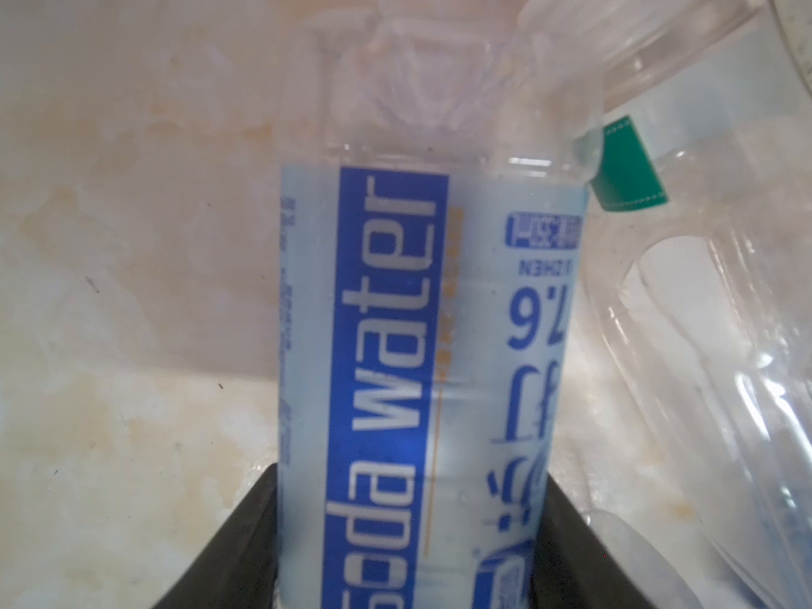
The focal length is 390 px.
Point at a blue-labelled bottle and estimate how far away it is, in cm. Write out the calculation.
Pixel: (388, 537)
Edges: (280, 318), (567, 318)
Span in the image = 567 - 280 = 287 px
True span ≈ 4.7 cm
Distance from the camera = focal length · true span / span in the image = 390 · 4.7 / 287 = 6.4 cm
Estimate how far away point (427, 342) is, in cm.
6.1
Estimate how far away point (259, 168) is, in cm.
11.1
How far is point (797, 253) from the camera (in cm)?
12.1
